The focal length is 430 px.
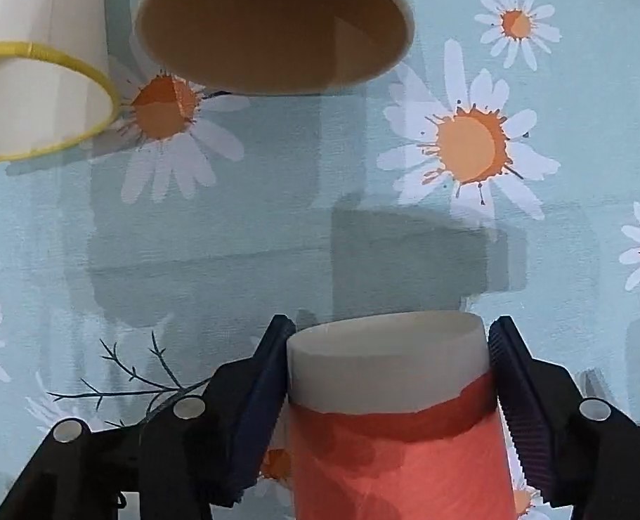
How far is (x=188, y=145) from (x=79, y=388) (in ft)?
0.324

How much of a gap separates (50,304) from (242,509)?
0.104 meters

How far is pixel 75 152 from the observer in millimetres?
131

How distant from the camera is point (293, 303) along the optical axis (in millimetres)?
141

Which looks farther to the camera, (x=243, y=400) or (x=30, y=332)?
(x=30, y=332)

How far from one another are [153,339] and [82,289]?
0.031m

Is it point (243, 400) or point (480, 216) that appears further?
point (480, 216)

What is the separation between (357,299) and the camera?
142mm

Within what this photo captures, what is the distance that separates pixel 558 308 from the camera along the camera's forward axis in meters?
0.146

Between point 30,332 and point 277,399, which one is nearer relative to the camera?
point 277,399

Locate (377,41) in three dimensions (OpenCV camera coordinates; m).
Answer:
(0.015, -0.061, 0.109)

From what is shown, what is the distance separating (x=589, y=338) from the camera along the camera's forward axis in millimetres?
149

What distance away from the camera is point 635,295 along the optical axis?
148mm

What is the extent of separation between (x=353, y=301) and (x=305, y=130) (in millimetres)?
57

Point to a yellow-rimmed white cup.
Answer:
[12,19]

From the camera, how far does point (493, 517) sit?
0.089 m

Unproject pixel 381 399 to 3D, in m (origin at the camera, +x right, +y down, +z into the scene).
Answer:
(0.013, 0.031, 0.091)

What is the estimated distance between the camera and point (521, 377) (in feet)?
0.291
